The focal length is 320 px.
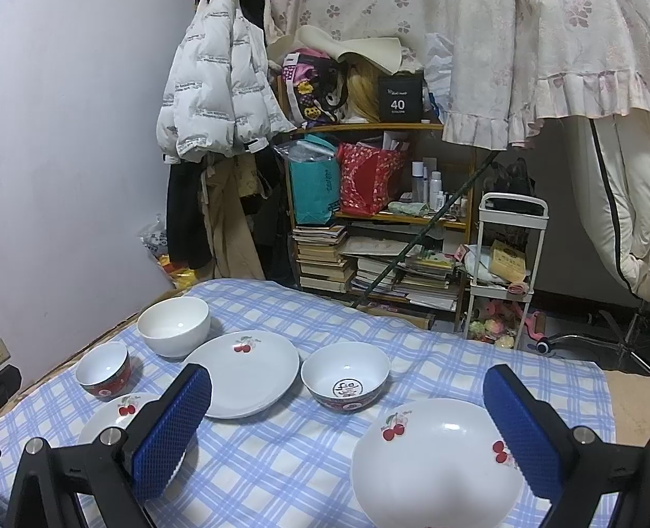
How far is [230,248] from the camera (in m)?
1.33

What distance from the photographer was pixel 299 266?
135.2 cm

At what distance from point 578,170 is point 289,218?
3.588 feet

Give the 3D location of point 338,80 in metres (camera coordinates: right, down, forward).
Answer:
(0.038, -0.655, 1.017)

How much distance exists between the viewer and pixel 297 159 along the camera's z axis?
1081 mm

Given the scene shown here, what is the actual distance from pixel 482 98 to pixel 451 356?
72.5cm

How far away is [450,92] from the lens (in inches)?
31.83

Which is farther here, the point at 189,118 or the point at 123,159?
the point at 123,159

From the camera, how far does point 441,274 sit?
1.10 metres

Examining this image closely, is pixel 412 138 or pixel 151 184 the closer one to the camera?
pixel 412 138

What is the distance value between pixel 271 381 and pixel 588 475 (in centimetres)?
43.7

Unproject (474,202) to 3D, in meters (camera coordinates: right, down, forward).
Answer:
(0.476, -0.202, 0.940)

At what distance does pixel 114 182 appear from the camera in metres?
1.13

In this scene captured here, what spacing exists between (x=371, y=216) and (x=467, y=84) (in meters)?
0.56

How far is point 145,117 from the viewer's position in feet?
3.85

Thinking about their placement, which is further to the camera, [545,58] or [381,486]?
[545,58]

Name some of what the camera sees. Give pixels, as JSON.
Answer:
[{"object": "white bowl", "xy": [173, 327]}]

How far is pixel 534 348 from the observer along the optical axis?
962 mm
